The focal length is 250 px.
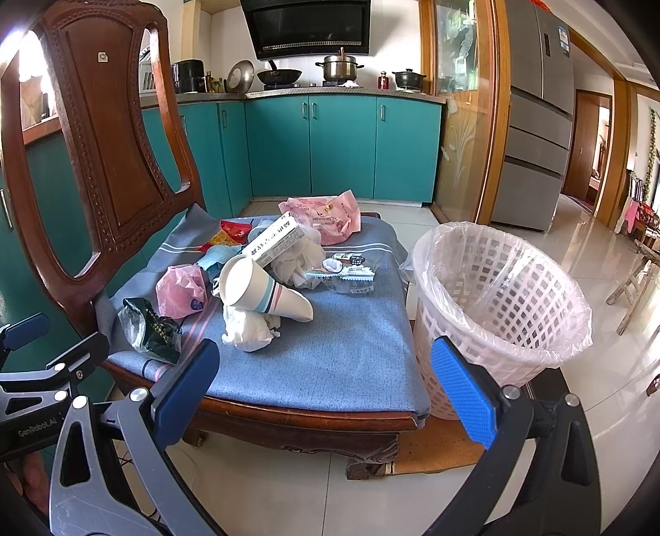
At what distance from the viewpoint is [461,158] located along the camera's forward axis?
112.9cm

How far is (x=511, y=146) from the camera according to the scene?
1153mm

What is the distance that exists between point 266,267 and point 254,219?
0.712 feet

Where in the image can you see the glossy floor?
(597, 230)

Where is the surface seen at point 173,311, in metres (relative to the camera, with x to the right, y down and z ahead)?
(-0.188, 0.054, 0.266)

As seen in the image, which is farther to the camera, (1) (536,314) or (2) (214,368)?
(1) (536,314)

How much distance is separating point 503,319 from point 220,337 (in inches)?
18.50

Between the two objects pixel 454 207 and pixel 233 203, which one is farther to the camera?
pixel 233 203

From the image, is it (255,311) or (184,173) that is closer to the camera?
(255,311)

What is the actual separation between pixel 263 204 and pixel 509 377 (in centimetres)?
169.1

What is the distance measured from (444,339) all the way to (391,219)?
149.2cm

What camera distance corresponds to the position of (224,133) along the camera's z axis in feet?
3.801

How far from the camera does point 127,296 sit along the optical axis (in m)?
0.314

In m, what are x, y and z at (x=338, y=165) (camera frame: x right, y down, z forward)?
(0.077, -0.661, 1.550)

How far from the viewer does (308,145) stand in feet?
4.865

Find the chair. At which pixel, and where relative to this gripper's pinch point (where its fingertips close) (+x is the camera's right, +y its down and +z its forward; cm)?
(305, 420), offset (-2.0, 9.7, 6.3)

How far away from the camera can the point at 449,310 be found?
8.73 inches

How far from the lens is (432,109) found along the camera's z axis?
126.0cm

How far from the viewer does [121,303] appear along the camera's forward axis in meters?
0.300
